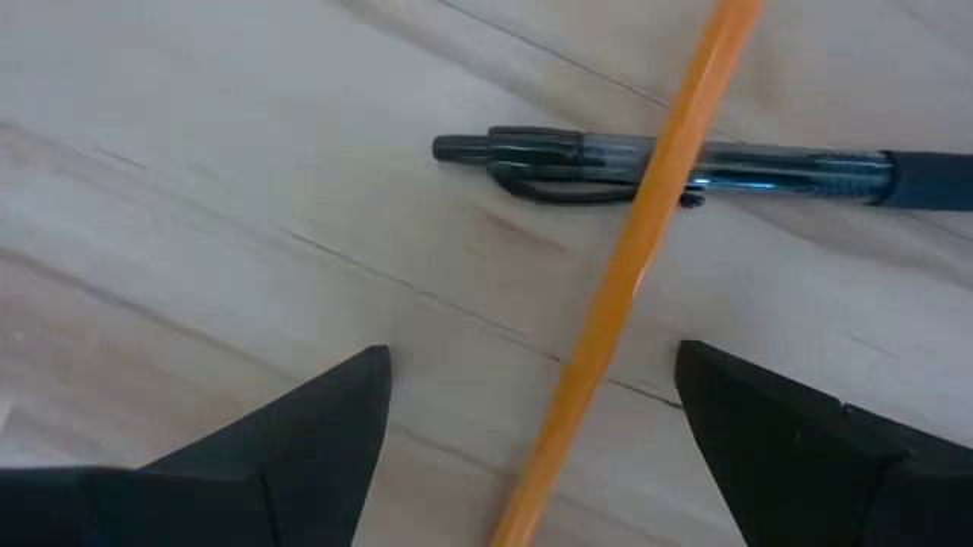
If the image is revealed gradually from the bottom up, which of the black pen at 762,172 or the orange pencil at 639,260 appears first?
The orange pencil.
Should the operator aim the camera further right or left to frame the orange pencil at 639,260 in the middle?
Right.
